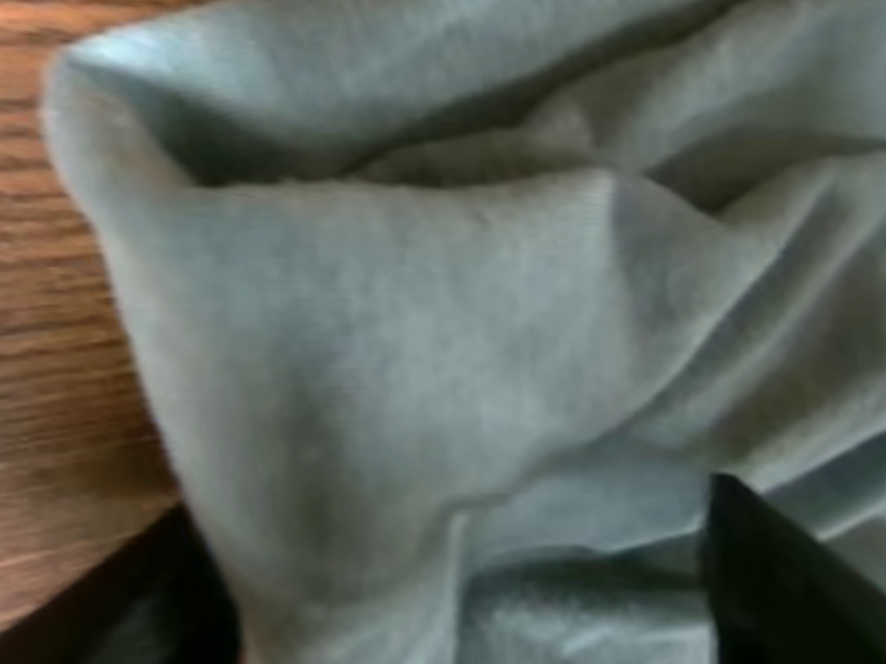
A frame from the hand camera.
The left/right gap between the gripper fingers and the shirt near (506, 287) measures 0.3 cm to the right.
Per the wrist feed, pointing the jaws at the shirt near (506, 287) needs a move up.
